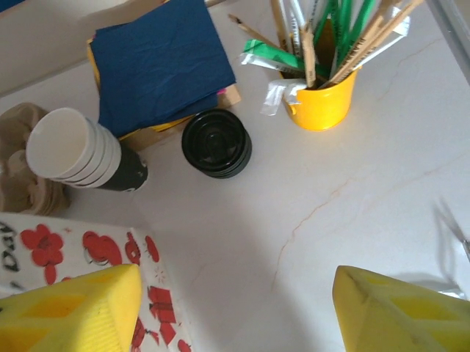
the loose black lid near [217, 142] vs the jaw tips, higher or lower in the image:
higher
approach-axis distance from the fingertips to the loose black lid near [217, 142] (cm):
31.2
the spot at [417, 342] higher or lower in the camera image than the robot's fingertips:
lower
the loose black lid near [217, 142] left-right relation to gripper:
left
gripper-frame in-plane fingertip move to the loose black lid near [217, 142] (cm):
left 2.8, down 6.7
